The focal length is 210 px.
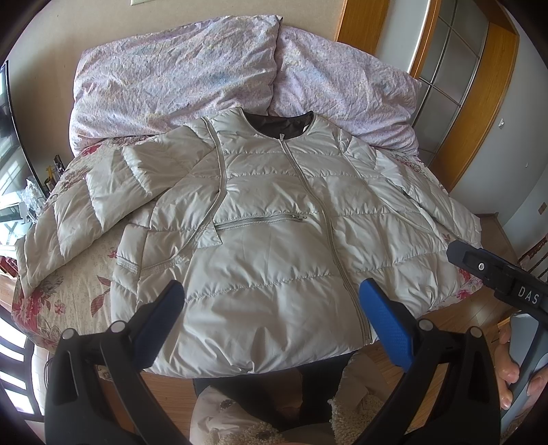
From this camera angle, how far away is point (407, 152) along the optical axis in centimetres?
63.6

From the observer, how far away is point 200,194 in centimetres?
29.7

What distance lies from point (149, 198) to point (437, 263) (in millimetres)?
508

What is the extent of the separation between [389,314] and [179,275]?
224mm

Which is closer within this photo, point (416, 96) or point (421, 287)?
point (421, 287)

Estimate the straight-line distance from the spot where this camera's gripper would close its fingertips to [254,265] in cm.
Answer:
10.7

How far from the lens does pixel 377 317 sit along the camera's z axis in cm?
8.6

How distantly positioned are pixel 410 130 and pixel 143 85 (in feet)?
2.89

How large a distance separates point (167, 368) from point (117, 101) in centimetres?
61.3

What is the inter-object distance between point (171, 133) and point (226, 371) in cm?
45.9

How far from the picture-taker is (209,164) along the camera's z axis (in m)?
0.38

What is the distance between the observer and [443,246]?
0.32 meters

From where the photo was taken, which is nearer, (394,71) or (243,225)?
(243,225)

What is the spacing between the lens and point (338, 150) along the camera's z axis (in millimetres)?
496

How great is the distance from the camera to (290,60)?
1.459ft

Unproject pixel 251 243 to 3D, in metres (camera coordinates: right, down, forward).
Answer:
(-0.026, 0.024, 0.253)

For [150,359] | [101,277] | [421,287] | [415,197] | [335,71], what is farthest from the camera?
[335,71]

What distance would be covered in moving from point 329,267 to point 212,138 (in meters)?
0.37

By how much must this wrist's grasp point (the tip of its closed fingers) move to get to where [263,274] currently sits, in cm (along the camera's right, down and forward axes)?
(-1.1, 2.2, 10.0)

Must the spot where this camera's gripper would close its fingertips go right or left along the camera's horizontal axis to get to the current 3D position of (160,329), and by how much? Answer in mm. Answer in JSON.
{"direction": "left", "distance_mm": 50}

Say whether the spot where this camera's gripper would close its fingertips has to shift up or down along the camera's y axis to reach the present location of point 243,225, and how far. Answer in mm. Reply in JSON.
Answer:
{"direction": "up", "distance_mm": 32}

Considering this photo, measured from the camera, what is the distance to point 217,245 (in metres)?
0.26

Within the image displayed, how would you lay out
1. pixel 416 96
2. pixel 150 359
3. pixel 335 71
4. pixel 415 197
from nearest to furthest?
1. pixel 150 359
2. pixel 415 197
3. pixel 335 71
4. pixel 416 96

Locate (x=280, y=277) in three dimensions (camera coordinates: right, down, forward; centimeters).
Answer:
(0.9, 6.0, 23.1)

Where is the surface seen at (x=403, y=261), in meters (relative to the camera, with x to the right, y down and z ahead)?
(0.210, 0.061, 0.289)

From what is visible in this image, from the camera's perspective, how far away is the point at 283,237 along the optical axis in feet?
0.87

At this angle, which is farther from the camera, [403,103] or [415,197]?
[403,103]
